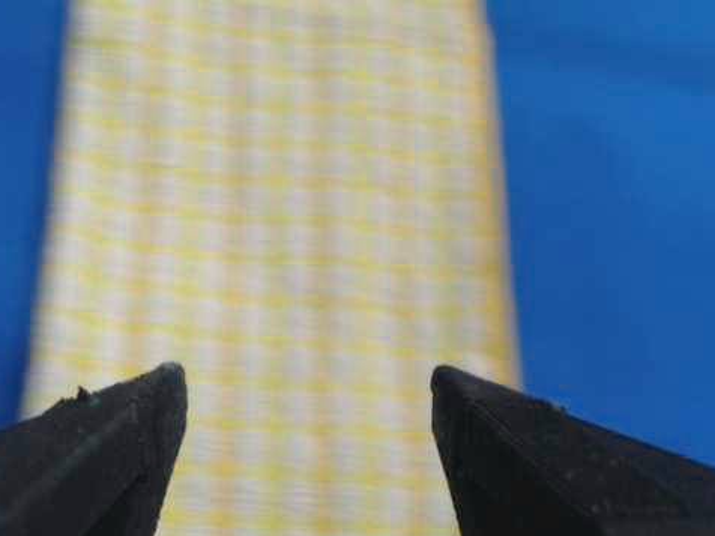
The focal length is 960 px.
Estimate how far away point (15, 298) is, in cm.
26.4
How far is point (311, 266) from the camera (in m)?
0.281
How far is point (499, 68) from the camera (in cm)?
32.1
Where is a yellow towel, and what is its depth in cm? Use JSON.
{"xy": [277, 221], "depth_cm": 28.5}
